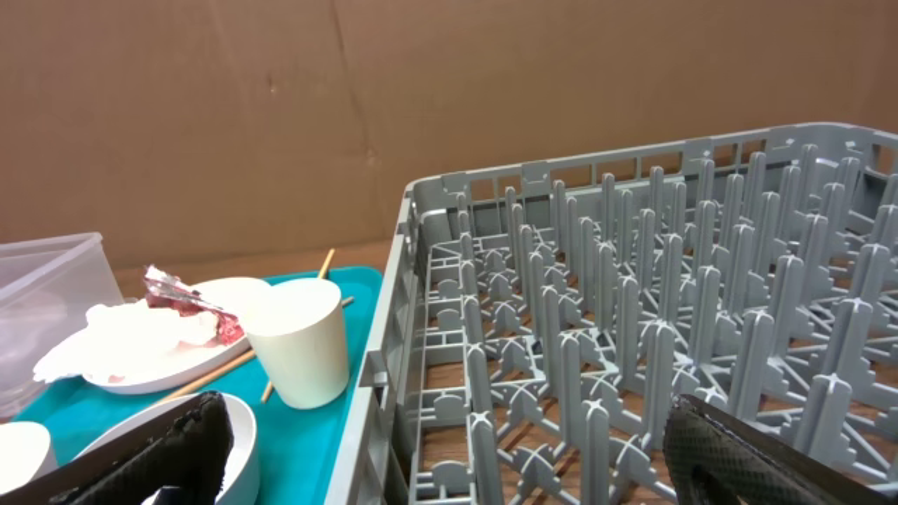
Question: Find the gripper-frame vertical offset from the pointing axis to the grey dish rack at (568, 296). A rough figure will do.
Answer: 149 millimetres down

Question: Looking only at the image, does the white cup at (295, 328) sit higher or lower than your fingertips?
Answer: Higher

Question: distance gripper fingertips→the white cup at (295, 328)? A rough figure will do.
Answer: About 245 millimetres

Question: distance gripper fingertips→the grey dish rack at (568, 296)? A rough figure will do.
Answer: About 359 millimetres

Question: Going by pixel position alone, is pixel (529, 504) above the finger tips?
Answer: No

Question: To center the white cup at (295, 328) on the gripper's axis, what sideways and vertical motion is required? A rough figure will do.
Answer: 105 millimetres left, then 109 millimetres down

